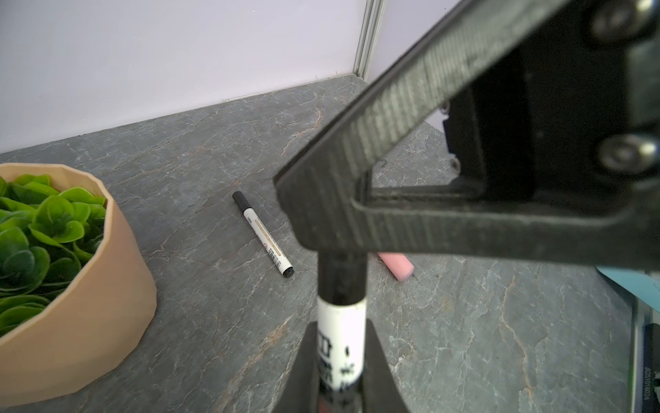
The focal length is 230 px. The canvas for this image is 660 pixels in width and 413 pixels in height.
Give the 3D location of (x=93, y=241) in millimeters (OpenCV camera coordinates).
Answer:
(-174, 26, 167)

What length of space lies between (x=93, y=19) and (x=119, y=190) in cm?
22.3

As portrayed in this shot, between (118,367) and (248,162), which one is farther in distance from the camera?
(248,162)

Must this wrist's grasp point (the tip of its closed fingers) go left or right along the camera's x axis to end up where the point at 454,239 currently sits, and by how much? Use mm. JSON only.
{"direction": "right", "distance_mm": 25}

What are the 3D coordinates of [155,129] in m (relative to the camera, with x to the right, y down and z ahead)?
(-0.302, -0.116, 0.390)

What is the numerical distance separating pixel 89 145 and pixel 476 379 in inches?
22.88

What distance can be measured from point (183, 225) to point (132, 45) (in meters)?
0.287

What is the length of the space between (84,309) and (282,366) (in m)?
0.155

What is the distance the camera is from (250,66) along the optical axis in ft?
1.605

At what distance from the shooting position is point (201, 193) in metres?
0.327

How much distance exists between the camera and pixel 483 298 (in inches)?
11.85

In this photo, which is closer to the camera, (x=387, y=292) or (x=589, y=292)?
(x=387, y=292)

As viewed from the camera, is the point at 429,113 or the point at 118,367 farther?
the point at 118,367

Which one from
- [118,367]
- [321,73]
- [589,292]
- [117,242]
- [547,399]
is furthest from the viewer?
[321,73]

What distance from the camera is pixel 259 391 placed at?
207 millimetres

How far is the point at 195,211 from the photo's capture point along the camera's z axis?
30.8 cm

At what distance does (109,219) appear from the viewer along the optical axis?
0.151 metres

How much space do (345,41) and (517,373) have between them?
720 millimetres

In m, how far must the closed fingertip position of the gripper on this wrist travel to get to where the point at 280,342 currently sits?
0.168

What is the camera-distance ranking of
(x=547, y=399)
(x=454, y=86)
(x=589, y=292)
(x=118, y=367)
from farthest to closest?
(x=589, y=292) → (x=547, y=399) → (x=118, y=367) → (x=454, y=86)

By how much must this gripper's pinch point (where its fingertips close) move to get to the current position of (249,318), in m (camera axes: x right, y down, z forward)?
(-0.088, 0.061, 0.147)

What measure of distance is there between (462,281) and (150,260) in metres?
0.383

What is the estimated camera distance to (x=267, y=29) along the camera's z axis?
474 mm

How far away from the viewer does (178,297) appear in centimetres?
24.1

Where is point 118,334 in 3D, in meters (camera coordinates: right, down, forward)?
(-0.163, 0.092, 0.174)

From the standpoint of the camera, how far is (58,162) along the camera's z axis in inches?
12.52

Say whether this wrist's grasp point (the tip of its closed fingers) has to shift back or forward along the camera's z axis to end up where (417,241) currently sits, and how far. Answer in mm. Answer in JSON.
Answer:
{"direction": "back", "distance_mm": 46}
